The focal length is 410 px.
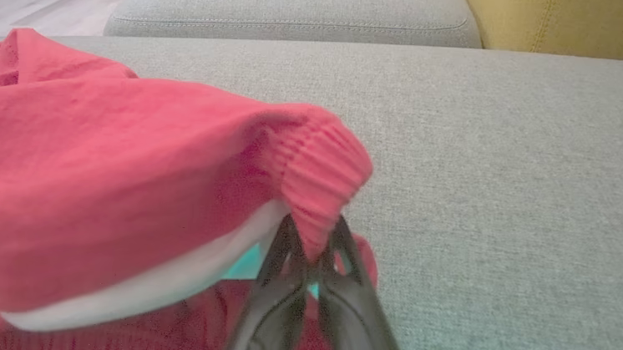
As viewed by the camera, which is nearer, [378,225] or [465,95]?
[378,225]

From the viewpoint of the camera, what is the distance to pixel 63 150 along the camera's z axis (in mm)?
169

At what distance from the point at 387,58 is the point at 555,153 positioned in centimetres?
15.9

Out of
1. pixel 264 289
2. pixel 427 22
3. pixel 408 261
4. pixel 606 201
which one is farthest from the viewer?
pixel 427 22

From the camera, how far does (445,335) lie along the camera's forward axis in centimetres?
14.2

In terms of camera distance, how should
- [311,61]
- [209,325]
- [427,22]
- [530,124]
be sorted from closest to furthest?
[209,325], [530,124], [311,61], [427,22]

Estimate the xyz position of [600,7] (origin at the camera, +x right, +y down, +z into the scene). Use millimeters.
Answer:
(314, -181, 446)

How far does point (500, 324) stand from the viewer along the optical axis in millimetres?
145

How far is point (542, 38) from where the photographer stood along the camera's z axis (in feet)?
1.612

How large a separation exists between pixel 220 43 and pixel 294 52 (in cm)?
7.4

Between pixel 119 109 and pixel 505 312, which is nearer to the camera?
pixel 505 312

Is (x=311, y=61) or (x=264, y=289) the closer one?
(x=264, y=289)

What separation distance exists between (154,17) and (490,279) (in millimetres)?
576

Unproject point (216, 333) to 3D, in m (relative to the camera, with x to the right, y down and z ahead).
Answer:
(-0.032, 0.053, 0.136)

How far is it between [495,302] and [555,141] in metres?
0.126

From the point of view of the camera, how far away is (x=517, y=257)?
0.547 ft

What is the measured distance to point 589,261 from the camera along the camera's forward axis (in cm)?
16.6

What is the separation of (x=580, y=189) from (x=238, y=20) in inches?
19.10

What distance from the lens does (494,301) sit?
152 mm

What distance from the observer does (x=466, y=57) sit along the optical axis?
1.146 feet

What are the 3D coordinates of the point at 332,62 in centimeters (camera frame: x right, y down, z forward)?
(1.7, -8.8, 32.6)

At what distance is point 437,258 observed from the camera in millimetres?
166

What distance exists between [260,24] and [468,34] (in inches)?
11.14
